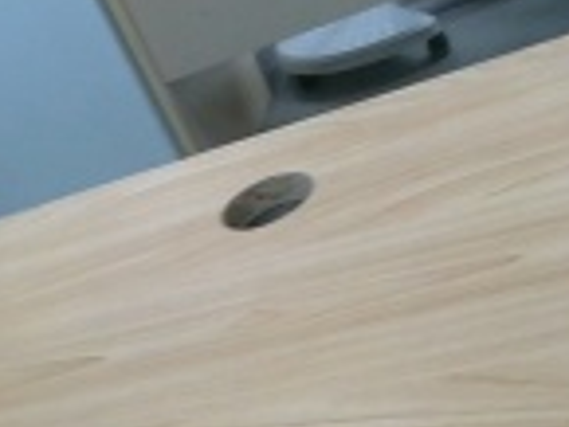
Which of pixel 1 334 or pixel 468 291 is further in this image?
pixel 1 334

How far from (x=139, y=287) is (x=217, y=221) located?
55 millimetres

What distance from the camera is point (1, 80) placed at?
1680 millimetres

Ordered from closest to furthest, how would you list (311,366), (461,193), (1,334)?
(311,366) < (461,193) < (1,334)

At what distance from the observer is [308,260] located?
14.59 inches

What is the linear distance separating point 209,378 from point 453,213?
0.120 m

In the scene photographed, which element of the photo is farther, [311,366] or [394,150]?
[394,150]

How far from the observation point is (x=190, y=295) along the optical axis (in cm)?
38.2

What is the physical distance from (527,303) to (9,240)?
0.346m

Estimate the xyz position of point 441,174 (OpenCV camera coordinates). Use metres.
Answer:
(0.067, -0.017, 0.389)

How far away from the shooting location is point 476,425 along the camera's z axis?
10.06 inches

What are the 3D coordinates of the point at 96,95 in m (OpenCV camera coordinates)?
(-0.375, -0.233, 1.672)

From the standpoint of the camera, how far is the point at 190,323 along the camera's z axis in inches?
14.30

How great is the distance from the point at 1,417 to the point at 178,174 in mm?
199

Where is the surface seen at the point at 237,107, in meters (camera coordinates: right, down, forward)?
(-0.114, -0.243, 1.992)

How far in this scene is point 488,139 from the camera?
15.73 inches

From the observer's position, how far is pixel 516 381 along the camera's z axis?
0.871 feet

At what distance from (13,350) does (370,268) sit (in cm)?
18.2

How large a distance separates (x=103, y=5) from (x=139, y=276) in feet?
4.094

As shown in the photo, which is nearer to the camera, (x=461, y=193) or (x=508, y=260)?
(x=508, y=260)

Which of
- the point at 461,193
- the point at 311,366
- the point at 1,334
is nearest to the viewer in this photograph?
the point at 311,366

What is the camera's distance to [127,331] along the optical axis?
1.236 feet

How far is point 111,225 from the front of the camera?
487 millimetres
